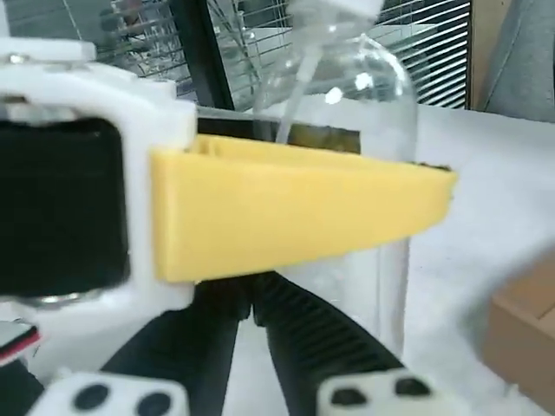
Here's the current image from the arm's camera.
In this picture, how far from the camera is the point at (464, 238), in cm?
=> I'd say 28.5 cm.
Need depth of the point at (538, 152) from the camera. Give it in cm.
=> It's roughly 35.0 cm from the lens.
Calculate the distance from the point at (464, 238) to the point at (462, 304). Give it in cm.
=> About 6.1 cm, straight-line.
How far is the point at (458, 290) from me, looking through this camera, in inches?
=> It's 9.8 in away.
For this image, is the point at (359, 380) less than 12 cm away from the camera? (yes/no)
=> yes
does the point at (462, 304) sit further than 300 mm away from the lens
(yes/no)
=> no
